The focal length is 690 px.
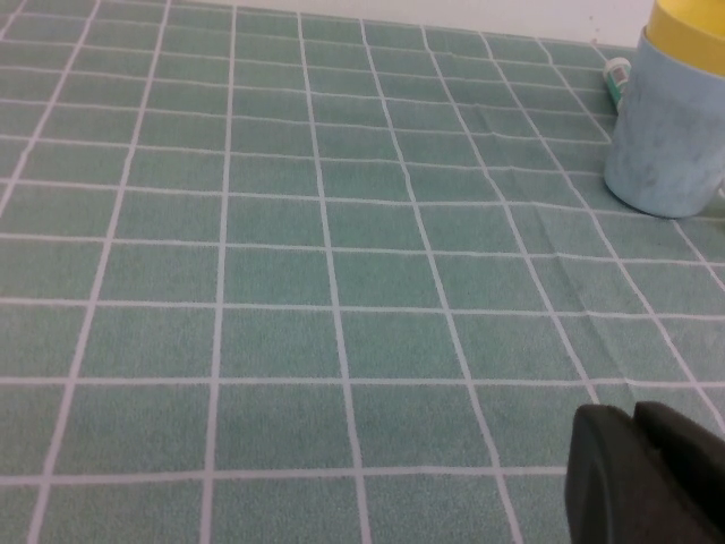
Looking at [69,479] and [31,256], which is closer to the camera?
[69,479]

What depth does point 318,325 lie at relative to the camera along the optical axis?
284mm

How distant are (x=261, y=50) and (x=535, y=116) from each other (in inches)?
7.85

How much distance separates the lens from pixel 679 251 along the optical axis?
1.210 feet

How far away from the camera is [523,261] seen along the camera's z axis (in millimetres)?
341

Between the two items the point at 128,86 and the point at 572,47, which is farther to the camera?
the point at 572,47

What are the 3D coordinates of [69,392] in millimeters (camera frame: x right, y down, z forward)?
(-102, 39, 240)

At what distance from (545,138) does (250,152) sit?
0.639 feet

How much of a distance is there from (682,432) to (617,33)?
0.590m

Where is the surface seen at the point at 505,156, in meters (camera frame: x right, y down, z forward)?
(0.086, -0.075, 0.424)

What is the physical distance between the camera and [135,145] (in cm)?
37.2

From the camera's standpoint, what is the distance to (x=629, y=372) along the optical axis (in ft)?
0.952

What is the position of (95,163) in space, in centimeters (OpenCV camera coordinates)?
(-13.7, -5.9, 35.2)

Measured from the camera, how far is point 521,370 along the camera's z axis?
28.1cm

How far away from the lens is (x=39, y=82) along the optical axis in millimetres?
410

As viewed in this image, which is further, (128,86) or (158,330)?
(128,86)

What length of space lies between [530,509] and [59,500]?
0.487 feet

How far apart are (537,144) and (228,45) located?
228 mm

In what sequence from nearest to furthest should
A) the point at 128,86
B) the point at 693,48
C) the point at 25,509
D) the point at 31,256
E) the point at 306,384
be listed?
the point at 25,509 → the point at 306,384 → the point at 31,256 → the point at 693,48 → the point at 128,86

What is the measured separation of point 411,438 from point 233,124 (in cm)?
23.8

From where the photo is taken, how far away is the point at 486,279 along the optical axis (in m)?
0.325

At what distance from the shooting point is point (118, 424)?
0.233 metres

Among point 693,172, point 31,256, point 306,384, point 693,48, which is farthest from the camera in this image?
point 693,172
